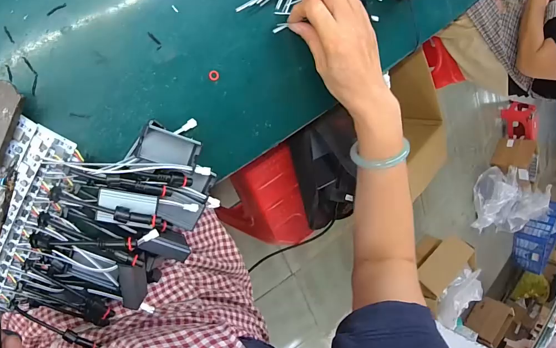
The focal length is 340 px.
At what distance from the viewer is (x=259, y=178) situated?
622 mm

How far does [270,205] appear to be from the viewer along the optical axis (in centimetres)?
63.8

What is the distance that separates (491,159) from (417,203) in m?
0.92

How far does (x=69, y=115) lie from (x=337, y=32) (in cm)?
25.3

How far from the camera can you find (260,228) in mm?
687

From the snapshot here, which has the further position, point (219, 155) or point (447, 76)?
point (447, 76)

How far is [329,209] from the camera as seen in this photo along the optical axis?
0.70m

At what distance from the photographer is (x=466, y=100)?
1.87 metres

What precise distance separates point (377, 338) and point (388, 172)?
177mm

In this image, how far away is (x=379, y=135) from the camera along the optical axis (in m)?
0.35

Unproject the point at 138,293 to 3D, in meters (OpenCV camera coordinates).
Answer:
(-0.118, 0.110, 0.274)

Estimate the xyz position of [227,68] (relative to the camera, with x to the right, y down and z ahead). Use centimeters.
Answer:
(-4.7, -10.1, 31.6)

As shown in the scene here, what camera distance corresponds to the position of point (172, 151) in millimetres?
288

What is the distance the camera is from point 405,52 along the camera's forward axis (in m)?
0.44

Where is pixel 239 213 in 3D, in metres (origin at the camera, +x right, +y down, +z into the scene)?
(-0.085, 0.088, 0.767)

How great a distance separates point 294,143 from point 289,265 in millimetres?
810

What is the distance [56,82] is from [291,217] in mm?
505

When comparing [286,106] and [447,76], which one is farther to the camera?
[447,76]

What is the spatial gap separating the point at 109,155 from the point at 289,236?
1.520ft

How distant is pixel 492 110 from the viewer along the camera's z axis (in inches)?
80.83
